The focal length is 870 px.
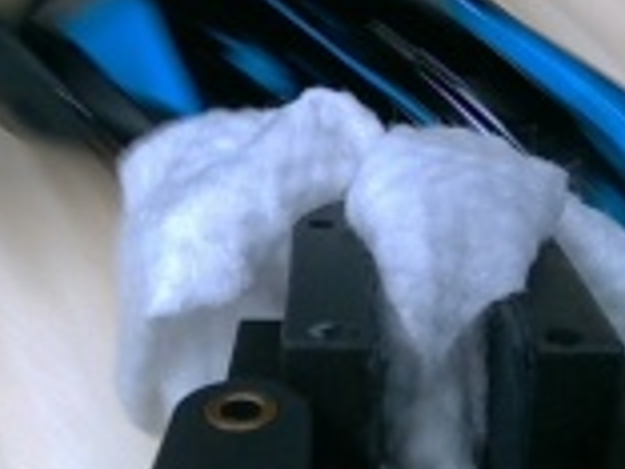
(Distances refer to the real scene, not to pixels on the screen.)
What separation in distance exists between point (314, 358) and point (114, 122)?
82 millimetres

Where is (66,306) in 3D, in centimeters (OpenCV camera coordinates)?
(-4.3, 1.3, 15.4)

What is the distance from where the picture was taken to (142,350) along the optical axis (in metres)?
0.091

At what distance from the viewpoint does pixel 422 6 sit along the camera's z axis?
0.141 m

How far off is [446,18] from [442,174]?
0.063 meters

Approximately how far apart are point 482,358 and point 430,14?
0.077 m

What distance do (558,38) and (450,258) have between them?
10.4 centimetres

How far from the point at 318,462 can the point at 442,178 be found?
0.030 m

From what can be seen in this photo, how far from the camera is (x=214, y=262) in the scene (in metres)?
0.085

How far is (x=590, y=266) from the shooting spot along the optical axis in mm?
90

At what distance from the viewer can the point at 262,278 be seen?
0.284 feet

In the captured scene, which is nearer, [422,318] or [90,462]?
[422,318]

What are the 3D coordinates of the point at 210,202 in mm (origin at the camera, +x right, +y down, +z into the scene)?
(-10, -3, 86)

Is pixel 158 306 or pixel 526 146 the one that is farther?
pixel 526 146

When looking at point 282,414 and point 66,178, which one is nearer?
point 282,414

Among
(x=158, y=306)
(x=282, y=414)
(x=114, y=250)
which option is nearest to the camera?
(x=282, y=414)

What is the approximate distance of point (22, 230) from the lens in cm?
16.4

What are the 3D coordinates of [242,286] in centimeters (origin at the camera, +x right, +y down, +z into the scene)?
(-0.7, 0.5, 8.5)

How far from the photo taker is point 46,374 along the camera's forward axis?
149 mm

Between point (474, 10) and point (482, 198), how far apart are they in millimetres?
66

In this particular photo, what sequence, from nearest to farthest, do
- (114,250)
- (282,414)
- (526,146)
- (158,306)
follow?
(282,414) → (158,306) → (526,146) → (114,250)

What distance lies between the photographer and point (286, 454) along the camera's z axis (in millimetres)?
60

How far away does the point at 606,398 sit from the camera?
69mm
